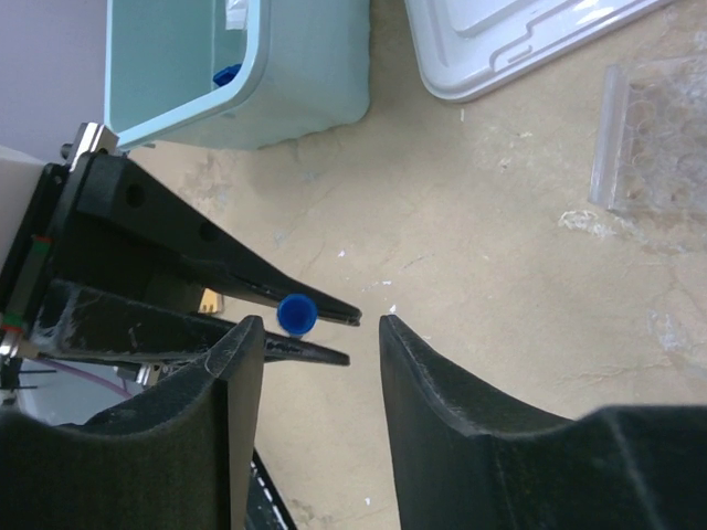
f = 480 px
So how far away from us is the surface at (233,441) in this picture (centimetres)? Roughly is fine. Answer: 9
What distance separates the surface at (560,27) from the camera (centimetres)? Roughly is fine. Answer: 30
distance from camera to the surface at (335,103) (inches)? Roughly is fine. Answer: 15
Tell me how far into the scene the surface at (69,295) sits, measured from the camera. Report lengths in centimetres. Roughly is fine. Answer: 14
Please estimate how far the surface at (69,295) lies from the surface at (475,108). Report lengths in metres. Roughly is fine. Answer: 0.30
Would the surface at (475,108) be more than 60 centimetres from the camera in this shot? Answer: No
